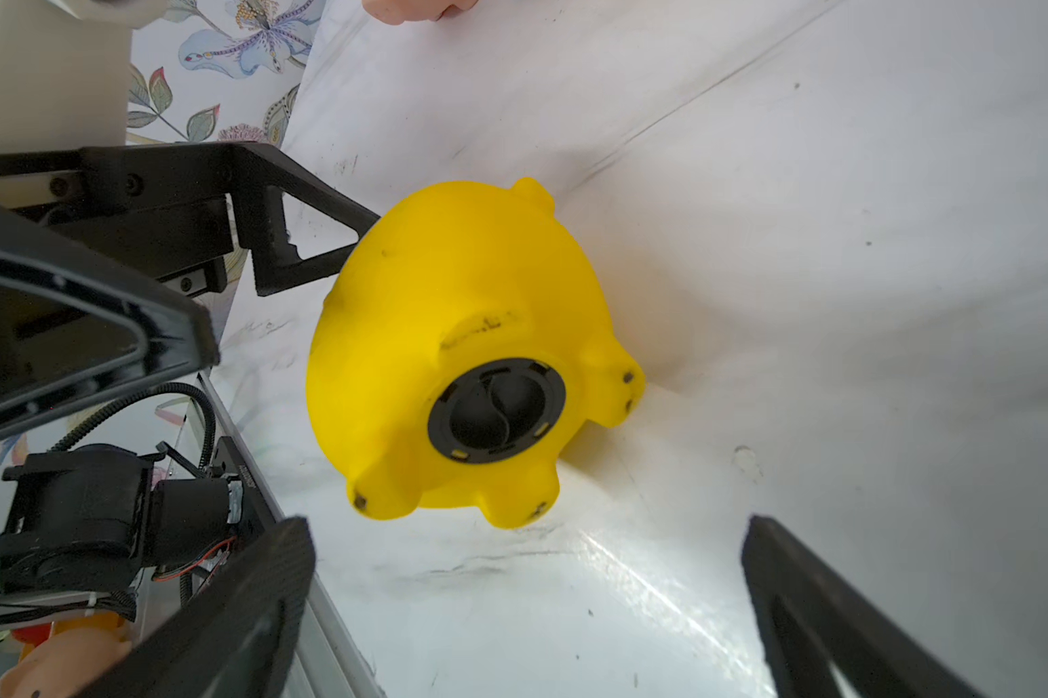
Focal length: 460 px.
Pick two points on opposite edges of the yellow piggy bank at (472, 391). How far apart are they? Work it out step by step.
True span ≈ 10.9 cm
Edges: (385, 215), (536, 518)
Span in pixels = √((536 - 385)² + (518 - 215)²) = 339 px
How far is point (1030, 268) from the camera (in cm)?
11.2
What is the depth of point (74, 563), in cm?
30.8
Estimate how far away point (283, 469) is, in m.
0.389
